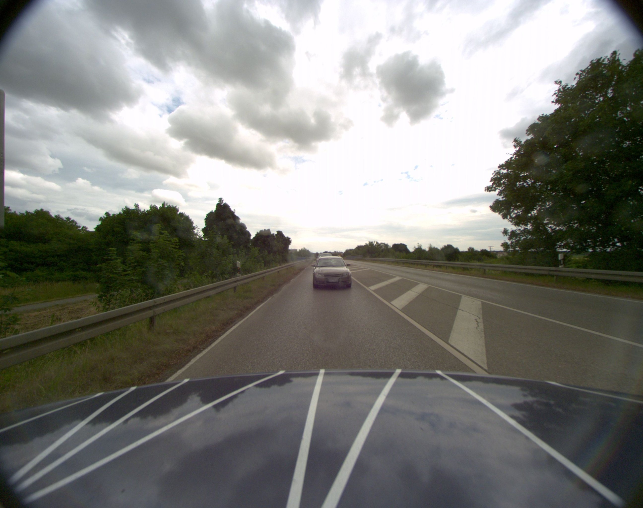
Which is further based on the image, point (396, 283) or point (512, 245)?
point (512, 245)

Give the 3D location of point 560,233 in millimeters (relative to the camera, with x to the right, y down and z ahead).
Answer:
(10497, -1034, 9968)

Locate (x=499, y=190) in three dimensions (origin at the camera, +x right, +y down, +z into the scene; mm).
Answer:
(10257, -3848, 13126)

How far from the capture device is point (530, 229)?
13649mm

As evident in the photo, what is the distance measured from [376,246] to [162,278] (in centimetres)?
5429

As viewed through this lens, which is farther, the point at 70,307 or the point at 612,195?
the point at 70,307

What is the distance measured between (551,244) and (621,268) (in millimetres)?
3197

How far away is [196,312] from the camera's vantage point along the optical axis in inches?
233

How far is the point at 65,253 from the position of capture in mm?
28653

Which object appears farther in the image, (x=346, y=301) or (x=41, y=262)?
(x=41, y=262)

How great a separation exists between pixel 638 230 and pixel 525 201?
149 inches

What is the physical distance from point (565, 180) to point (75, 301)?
29.6 m

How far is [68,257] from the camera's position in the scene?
28888mm

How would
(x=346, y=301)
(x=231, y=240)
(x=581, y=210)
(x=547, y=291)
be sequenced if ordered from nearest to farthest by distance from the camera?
(x=346, y=301) → (x=547, y=291) → (x=581, y=210) → (x=231, y=240)

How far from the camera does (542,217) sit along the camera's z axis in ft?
39.0

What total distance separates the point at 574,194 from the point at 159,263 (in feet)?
55.7

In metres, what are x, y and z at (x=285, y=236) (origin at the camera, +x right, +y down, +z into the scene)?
(-9.04, -4.82, 54.39)

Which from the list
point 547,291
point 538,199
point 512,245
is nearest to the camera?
point 547,291

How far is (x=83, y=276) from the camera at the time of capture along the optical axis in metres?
27.1

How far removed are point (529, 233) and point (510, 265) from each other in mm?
2113

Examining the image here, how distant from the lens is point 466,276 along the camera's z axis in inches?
544

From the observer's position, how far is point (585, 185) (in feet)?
34.0

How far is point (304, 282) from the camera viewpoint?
1317 cm
